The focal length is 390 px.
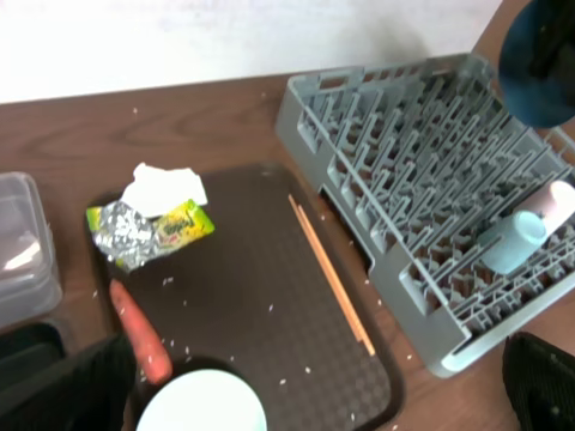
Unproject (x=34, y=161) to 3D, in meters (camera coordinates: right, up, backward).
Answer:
(-0.347, 0.075, -0.562)

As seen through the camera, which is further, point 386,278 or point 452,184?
point 452,184

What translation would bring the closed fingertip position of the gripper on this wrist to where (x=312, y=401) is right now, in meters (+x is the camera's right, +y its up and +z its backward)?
(0.022, -0.181, -0.352)

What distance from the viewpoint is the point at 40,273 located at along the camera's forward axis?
0.385 metres

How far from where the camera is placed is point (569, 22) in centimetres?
35.8

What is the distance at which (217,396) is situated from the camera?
407 mm

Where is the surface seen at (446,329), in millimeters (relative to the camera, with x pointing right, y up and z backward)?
(190, -137, -449)

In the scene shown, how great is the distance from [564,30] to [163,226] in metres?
0.509

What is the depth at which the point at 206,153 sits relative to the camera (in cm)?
63.0

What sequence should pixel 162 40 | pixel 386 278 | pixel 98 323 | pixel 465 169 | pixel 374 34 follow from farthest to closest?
pixel 374 34 > pixel 465 169 > pixel 162 40 > pixel 386 278 > pixel 98 323

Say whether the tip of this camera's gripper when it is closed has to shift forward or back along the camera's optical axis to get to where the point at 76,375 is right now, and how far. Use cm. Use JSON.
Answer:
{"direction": "back", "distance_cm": 1.8}

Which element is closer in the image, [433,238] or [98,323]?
[98,323]

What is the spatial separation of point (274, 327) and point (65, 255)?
0.884 ft

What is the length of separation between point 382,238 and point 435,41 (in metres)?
0.626

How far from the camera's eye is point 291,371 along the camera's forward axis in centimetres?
46.2

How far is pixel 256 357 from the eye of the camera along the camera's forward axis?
46.4cm

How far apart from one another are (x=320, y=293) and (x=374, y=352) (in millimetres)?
103

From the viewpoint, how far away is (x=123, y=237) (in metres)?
0.498

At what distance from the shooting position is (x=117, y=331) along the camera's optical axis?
44.9cm

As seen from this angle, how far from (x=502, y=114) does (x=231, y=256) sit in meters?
0.620

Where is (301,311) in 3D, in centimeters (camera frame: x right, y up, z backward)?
(1.9, -12.6, -50.7)

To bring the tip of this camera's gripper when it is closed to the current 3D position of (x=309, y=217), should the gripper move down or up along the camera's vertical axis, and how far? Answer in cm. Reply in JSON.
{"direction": "up", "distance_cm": 3.1}

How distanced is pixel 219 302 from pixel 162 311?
6.7 centimetres

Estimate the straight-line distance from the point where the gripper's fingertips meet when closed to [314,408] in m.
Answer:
0.396

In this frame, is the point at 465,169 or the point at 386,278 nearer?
the point at 386,278

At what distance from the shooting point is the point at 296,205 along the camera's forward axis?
60.1 cm

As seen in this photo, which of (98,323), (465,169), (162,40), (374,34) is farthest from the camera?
(374,34)
